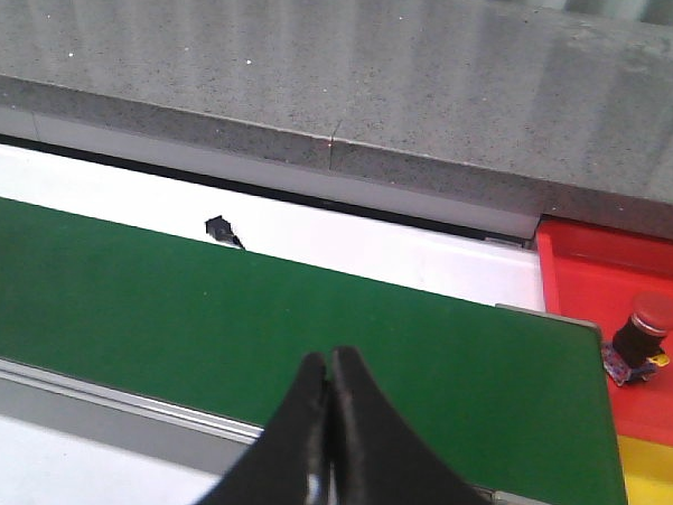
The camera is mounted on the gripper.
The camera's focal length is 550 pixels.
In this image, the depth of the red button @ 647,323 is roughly 43 cm.
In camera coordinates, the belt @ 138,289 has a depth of 41 cm.
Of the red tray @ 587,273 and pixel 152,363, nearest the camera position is pixel 152,363.
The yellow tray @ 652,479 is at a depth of 40 cm.
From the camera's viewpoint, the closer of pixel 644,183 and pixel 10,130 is pixel 644,183.
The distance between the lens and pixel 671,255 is 56 cm.
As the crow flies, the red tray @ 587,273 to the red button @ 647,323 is 15 cm.
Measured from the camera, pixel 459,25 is 86 cm away.
